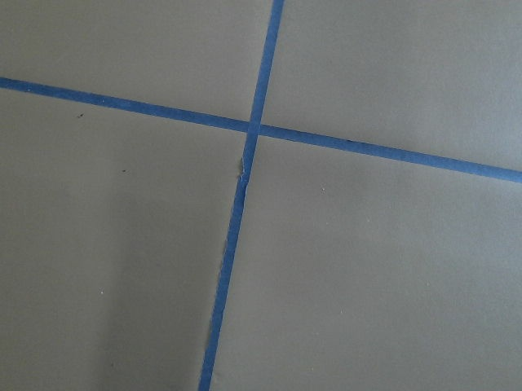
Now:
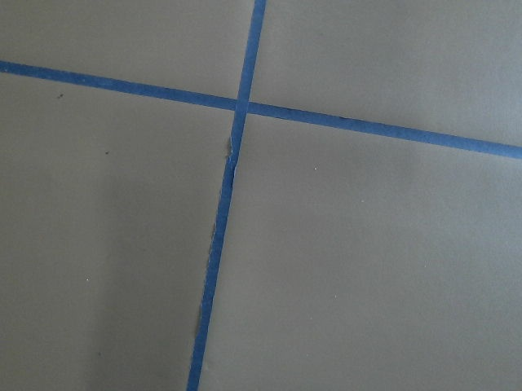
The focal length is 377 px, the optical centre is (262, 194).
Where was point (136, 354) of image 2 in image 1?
[148, 366]
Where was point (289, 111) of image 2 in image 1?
[299, 133]
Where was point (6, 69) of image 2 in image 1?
[29, 89]
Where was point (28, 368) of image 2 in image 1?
[42, 378]
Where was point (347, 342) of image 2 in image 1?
[352, 357]
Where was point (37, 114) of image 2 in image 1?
[58, 133]
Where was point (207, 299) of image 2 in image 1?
[217, 313]
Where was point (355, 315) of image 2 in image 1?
[360, 331]
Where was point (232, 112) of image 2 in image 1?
[245, 134]
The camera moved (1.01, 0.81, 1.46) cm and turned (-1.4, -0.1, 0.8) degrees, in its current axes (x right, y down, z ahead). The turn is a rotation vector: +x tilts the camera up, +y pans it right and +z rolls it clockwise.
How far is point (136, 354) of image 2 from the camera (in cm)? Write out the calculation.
Same point in image 1: (148, 366)
Lens distortion: small
Without the rotation = (148, 366) rotated by (1.4, 0.1, -0.8) degrees = (152, 356)
Parallax in x = 152 - 136 = 16 px
Pixels from centre = 152 - 262 = -110 px
Depth = (focal length * move right - pixels from centre * move ahead) / parallax = (377 * 1.01 - (-110) * 1.46) / 16 = (380.77 - (-160.6)) / 16 = 541.37 / 16 = 33.8 cm
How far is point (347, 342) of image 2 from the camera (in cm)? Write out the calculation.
Same point in image 1: (352, 357)
Lens distortion: small
Without the rotation = (352, 357) rotated by (1.4, 0.1, -0.8) degrees = (354, 345)
Parallax in x = 354 - 347 = 7 px, too small to triangulate
Depth by eye ≈ 33.2 cm
